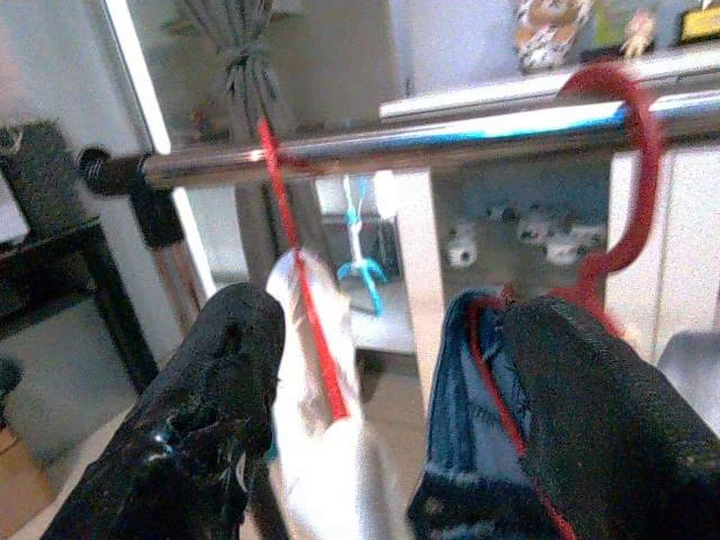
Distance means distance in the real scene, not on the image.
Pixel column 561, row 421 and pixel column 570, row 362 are 1.1 centimeters apart.
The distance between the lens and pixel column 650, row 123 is 14.1 centimeters.
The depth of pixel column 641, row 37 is 73.2 centimeters.
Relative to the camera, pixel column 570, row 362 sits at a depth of 7.9 centimeters.
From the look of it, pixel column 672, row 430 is 6.0 centimeters from the camera.
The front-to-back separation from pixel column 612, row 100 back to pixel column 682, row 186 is 39.9 centimeters.
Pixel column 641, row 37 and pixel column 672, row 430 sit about 87.7 centimeters from each other.
